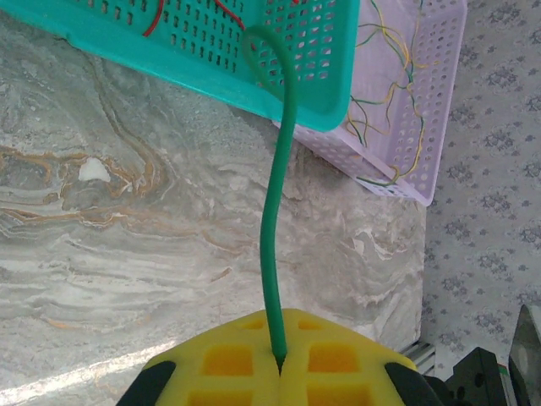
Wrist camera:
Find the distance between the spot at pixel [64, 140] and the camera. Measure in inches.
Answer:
The estimated depth of the spot at pixel [64, 140] from the camera is 9 in.
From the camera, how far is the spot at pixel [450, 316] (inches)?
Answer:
The camera is separated from the spot at pixel [450, 316] by 27 in.
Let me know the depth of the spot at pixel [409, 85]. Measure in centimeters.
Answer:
The spot at pixel [409, 85] has a depth from the camera of 52 cm.
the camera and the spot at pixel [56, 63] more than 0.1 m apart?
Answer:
yes
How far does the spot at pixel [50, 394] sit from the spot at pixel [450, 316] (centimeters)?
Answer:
The distance from the spot at pixel [450, 316] to the spot at pixel [50, 394] is 69 cm.
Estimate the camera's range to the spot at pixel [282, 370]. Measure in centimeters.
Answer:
The spot at pixel [282, 370] appears at a camera distance of 6 cm.
